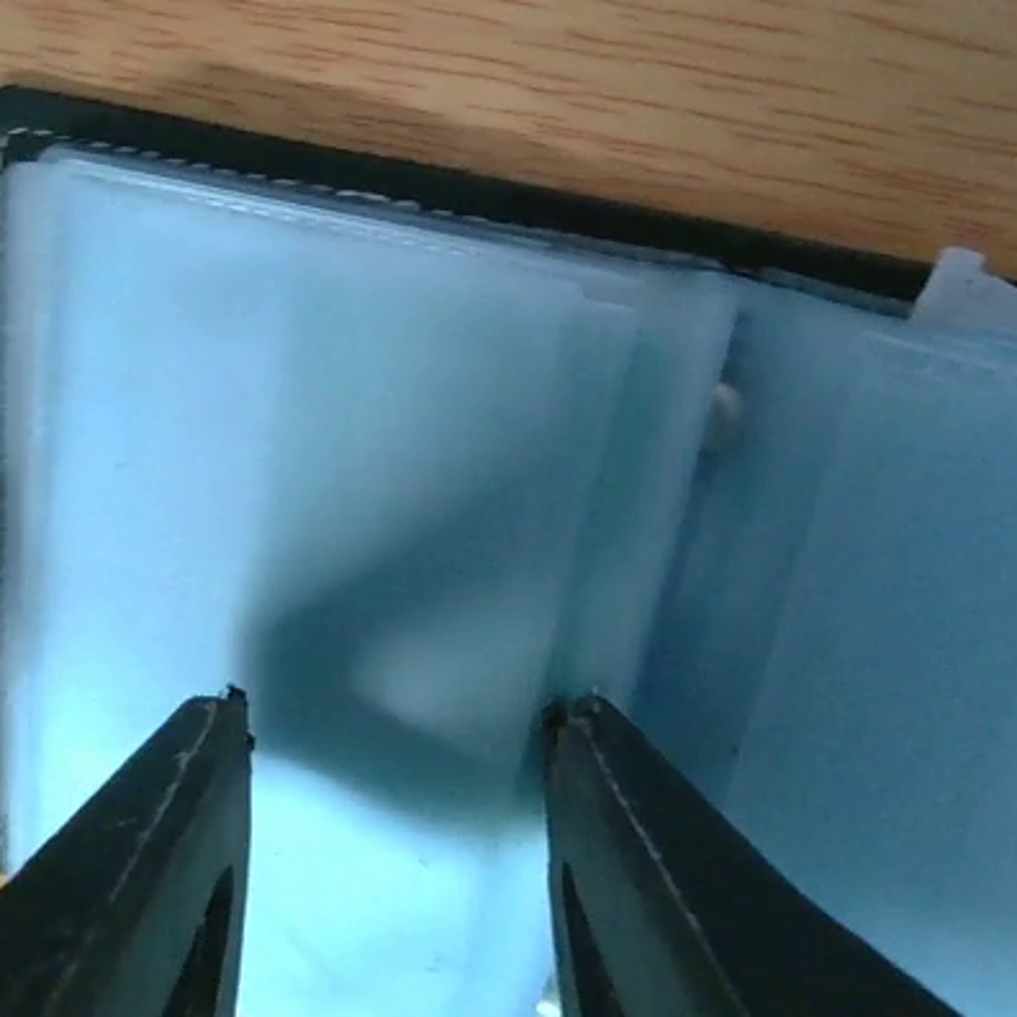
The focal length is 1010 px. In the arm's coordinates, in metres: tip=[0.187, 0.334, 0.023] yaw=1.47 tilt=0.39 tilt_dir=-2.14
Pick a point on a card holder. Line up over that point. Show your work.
Card holder: at (663, 543)
Where the gripper would land: (397, 751)
Gap right in the picture: about 0.023 m
Gap up in the picture: about 0.024 m
Picture right, in the arm's axes = (cos(yaw), sin(yaw)) = (cos(1.47), sin(1.47)) = (0.101, 0.995)
Picture up, in the arm's axes = (-sin(yaw), cos(yaw)) = (-0.995, 0.101)
Move = gap right * picture right + gap up * picture up = 0.023 * (0.101, 0.995) + 0.024 * (-0.995, 0.101) = (-0.022, 0.025) m
Target = tip + move = (0.187, 0.334) + (-0.022, 0.025) = (0.165, 0.359) m
Length of the move = sqrt((-0.022)^2 + 0.025^2) = 0.033 m
Lined up to begin with (within 0.02 m)? 0.033 >= 0.02, so no
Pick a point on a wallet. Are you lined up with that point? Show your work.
Wallet: at (412, 453)
Where the gripper would land: (397, 751)
Gap right in the picture: about 0.002 m
Gap up in the picture: about 0.030 m
Picture right, in the arm's axes = (cos(yaw), sin(yaw)) = (cos(1.47), sin(1.47)) = (0.101, 0.995)
Picture up, in the arm's axes = (-sin(yaw), cos(yaw)) = (-0.995, 0.101)
Move = gap right * picture right + gap up * picture up = 0.002 * (0.101, 0.995) + 0.030 * (-0.995, 0.101) = (-0.030, 0.005) m
Target = tip + move = (0.187, 0.334) + (-0.030, 0.005) = (0.157, 0.339) m
Length of the move = sqrt((-0.030)^2 + 0.005^2) = 0.030 m
Lined up (within 0.02 m)? 0.030 >= 0.02, so no
